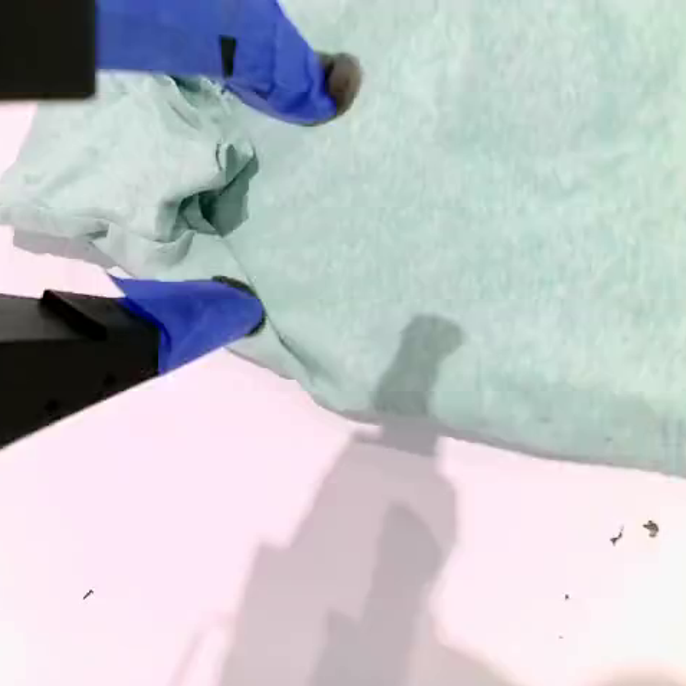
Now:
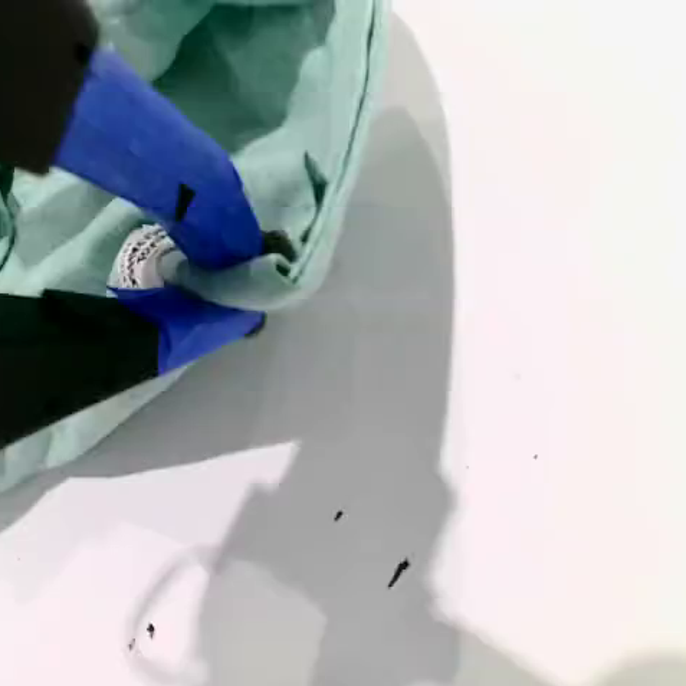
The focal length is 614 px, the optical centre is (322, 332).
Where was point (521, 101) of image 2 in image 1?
out of view
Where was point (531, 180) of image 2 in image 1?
out of view
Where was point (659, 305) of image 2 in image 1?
out of view
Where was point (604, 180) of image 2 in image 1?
out of view
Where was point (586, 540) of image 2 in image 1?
out of view
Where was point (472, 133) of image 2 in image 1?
out of view
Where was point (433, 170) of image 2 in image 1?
out of view
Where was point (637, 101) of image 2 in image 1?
out of view
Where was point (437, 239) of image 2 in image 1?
out of view
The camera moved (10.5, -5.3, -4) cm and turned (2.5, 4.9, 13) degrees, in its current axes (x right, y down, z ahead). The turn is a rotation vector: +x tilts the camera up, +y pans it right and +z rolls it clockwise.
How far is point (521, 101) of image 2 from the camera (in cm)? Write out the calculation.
In image 1: out of view, so can't triangulate
Estimated depth ≈ 13.8 cm
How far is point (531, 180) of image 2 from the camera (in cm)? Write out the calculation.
In image 1: out of view, so can't triangulate
Estimated depth ≈ 13.5 cm
